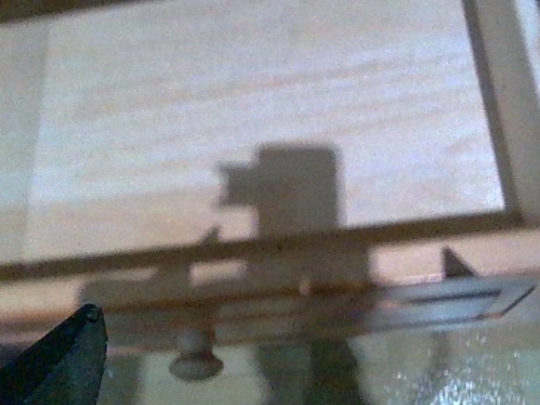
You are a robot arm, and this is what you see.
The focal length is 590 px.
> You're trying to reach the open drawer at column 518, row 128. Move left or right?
right
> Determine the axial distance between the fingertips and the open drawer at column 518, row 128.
194 millimetres
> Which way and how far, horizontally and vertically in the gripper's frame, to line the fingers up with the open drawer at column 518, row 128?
103 millimetres right and 48 millimetres down
